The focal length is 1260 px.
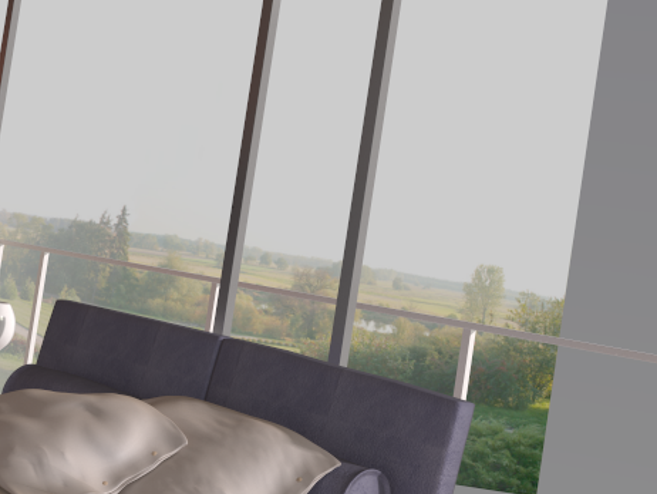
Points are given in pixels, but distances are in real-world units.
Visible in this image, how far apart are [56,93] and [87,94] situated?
0.58 meters

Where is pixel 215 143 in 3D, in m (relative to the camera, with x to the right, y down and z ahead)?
(-2.07, -1.91, 23.05)

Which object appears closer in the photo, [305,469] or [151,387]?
[305,469]

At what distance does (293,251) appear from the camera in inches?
914

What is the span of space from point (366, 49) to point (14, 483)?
20998mm

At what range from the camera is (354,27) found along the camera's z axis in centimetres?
2335

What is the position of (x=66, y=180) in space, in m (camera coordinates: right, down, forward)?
(-4.79, -1.22, 22.72)

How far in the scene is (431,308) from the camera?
23.5m

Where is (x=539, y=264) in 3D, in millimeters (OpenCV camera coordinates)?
(3840, 304, 23752)

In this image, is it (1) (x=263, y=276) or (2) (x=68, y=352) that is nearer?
(2) (x=68, y=352)

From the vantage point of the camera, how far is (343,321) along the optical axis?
3.84m

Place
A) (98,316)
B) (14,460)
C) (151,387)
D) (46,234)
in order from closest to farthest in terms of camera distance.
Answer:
(14,460)
(151,387)
(98,316)
(46,234)

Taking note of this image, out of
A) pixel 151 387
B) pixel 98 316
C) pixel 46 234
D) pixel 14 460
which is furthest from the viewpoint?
pixel 46 234

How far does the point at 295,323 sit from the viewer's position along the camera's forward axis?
914 inches

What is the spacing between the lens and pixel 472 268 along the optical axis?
23.6 m

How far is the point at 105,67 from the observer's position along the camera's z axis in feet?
74.8

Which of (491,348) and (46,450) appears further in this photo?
(491,348)

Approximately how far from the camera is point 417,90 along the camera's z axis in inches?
925

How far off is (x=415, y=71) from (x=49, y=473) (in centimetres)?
2105

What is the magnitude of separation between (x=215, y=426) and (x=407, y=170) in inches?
808

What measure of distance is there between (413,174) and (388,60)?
1967cm

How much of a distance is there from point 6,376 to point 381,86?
19882 mm

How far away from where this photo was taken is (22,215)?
74.2 ft
